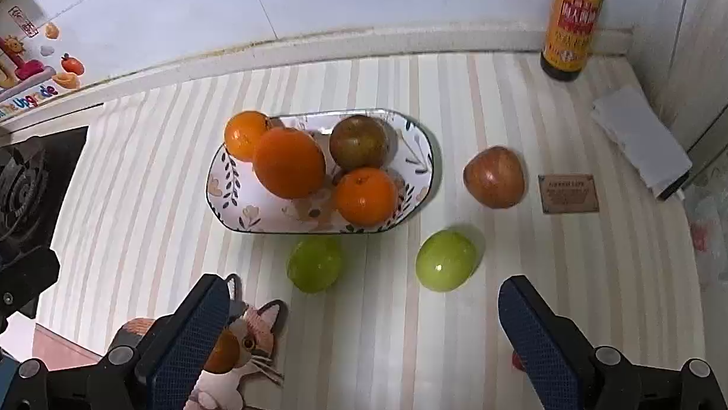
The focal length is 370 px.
In a mirror-image copy of this photo, is the small brown card at column 564, row 194 to the right or left of the green apple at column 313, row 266? -> left
Suppose the small brown card at column 564, row 194 is pushed on its left side, camera view. Does it slide toward the green apple? -> no
